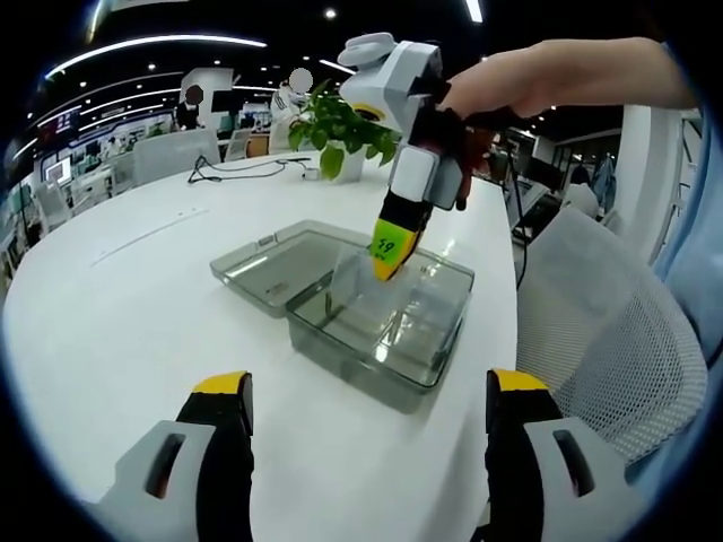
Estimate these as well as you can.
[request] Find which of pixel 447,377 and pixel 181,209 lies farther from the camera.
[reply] pixel 181,209
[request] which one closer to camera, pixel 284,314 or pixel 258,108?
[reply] pixel 284,314
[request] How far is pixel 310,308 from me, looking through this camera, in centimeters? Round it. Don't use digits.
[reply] nineteen centimetres
